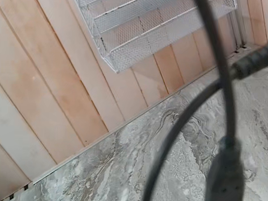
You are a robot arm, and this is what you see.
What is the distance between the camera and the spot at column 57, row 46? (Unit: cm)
Roughly 67.0cm.
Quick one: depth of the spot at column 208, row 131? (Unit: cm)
It's about 52.5cm away.
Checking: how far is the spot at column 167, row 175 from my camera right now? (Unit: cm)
Maybe 48.9cm.
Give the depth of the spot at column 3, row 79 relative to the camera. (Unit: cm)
Looks like 66.2cm.
